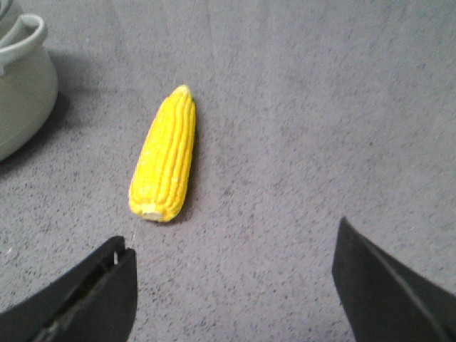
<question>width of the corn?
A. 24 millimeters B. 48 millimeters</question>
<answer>B</answer>
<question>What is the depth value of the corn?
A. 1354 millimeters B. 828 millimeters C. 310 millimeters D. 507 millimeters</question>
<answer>C</answer>
